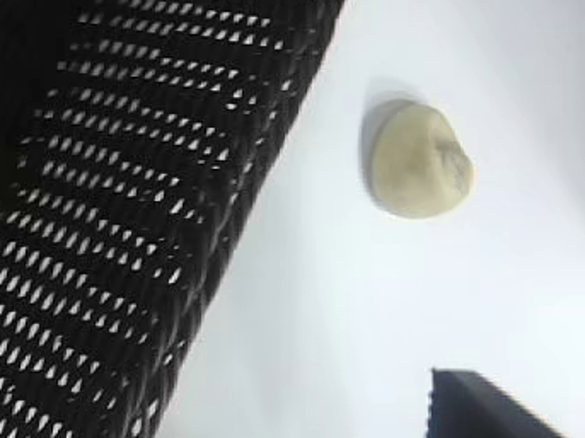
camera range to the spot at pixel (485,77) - 518 millimeters
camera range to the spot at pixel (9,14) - 310 millimeters
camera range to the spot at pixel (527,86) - 550 millimeters
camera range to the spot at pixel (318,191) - 458 millimeters
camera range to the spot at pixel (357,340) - 503 millimeters
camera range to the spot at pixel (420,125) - 497 millimeters
